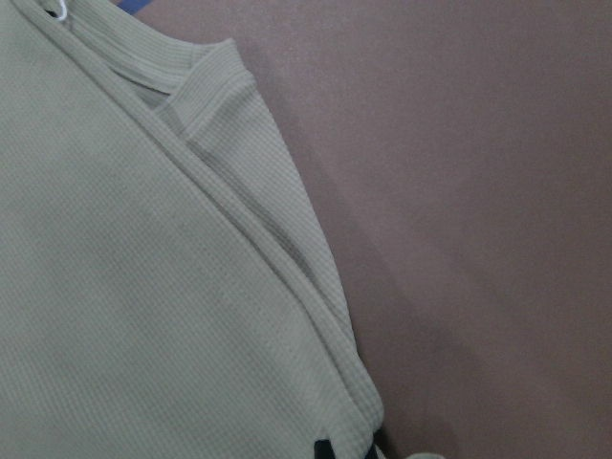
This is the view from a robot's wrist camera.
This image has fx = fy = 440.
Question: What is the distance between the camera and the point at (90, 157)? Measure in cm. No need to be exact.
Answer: Roughly 19 cm from the viewpoint.

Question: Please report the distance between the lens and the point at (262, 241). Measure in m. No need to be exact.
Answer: Looks like 0.17 m.

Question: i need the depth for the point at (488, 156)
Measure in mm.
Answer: 178 mm or so.

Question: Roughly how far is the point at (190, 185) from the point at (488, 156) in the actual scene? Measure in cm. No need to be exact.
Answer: I get 12 cm.

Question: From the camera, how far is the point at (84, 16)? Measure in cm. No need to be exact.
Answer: About 21 cm.

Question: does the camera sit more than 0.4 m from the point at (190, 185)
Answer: No.

